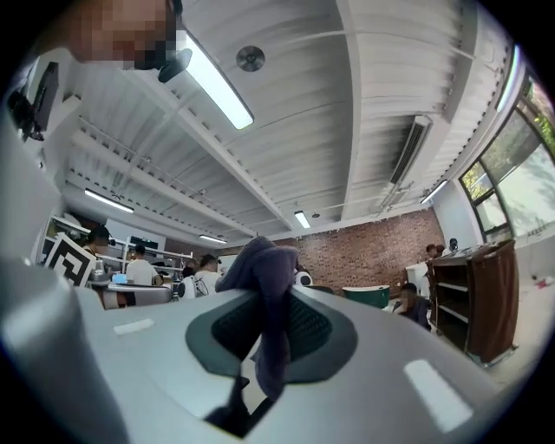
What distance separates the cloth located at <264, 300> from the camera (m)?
0.073 m or so.
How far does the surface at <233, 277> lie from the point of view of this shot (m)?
I'd estimate 0.080 m.
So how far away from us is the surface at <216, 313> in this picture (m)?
It's roughly 0.044 m from the lens.
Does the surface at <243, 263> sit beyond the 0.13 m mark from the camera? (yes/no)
no
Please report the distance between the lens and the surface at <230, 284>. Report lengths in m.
It's roughly 0.080 m from the lens.
